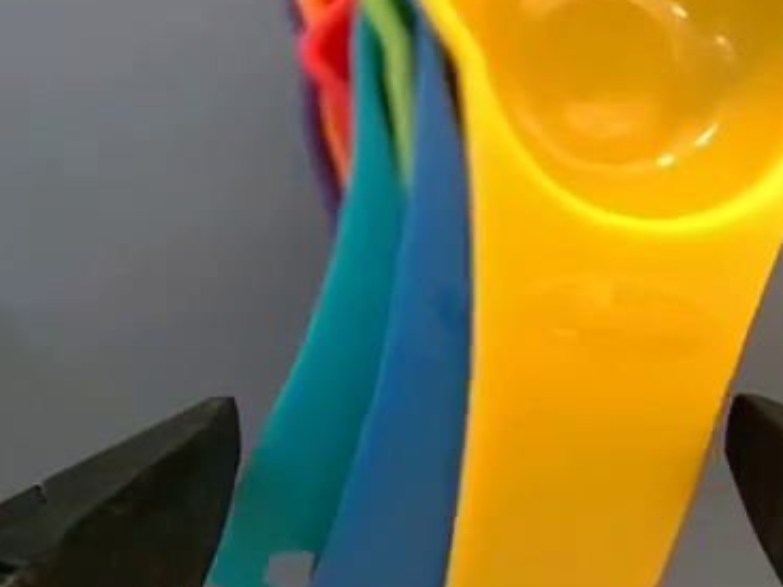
Relative to my fingers, the yellow cup is on my right.
On the wrist cam picture, the yellow cup is away from where the fingers aim, vertically, by 5.7cm up.
Only counting the approach direction, the yellow cup is forward of the fingertip plane by 0.7cm.
